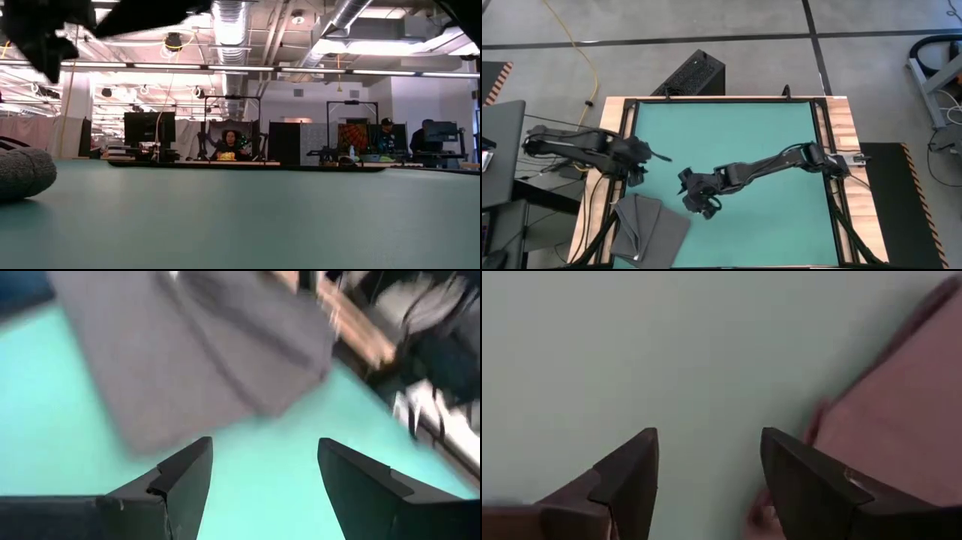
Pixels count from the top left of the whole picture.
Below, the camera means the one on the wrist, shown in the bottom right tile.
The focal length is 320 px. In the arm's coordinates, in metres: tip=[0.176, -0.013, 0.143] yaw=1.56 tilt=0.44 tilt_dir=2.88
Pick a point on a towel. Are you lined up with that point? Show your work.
Towel: at (911, 416)
Where the gripper would land: (672, 426)
Offset right in the image: about 0.207 m
Offset up in the image: about 0.006 m
Image right, in the arm's axes = (cos(yaw), sin(yaw)) = (cos(1.56), sin(1.56)) = (0.011, 1.000)
Image up, in the arm's axes = (-sin(yaw), cos(yaw)) = (-1.000, 0.011)
Move = offset right * image right + offset up * image up = 0.207 * (0.011, 1.000) + 0.006 * (-1.000, 0.011) = (-0.004, 0.207) m
New position = tip + move = (0.176, -0.013) + (-0.004, 0.207) = (0.172, 0.194) m
Distance to move = sqrt((-0.004)^2 + 0.207^2) = 0.207 m
Lined up (within 0.02 m)? 0.207 >= 0.02, so no
